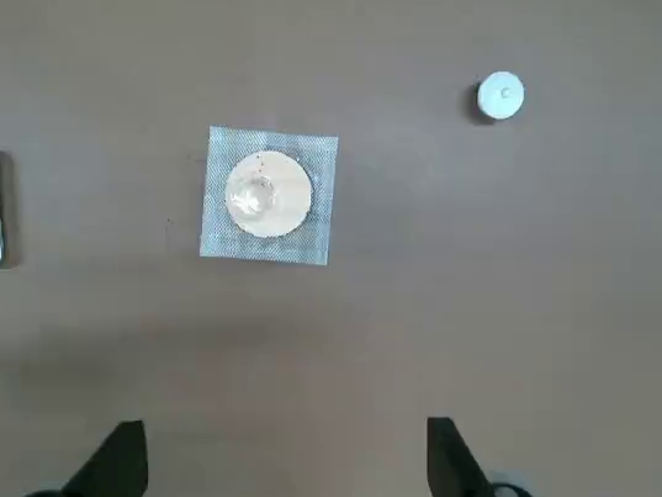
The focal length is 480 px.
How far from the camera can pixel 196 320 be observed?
0.601m

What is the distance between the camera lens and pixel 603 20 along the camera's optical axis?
0.566 meters

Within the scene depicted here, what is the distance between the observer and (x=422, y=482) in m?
0.625

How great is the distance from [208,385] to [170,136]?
0.318 metres

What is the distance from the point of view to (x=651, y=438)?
2.030ft

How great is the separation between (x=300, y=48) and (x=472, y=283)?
353mm

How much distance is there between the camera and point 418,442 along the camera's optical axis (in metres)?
0.619

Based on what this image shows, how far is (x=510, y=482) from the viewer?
2.049ft

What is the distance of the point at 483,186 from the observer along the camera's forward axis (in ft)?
1.920

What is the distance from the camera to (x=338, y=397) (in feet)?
2.009

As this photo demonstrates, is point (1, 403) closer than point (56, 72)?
No

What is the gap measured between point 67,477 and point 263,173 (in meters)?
0.506

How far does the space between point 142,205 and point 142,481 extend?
19.75 inches

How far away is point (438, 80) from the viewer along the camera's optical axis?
0.572 metres

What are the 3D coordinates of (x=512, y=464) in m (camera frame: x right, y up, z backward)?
(0.236, -0.282, -0.622)

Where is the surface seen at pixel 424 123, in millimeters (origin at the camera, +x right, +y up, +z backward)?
(112, 149, -577)

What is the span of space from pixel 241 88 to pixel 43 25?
0.819 feet

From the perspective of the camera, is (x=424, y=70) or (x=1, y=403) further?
(x=1, y=403)

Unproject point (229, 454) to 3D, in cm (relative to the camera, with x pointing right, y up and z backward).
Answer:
(-13.3, -27.2, -62.0)

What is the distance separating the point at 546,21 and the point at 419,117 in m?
0.183

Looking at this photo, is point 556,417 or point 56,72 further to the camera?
point 556,417
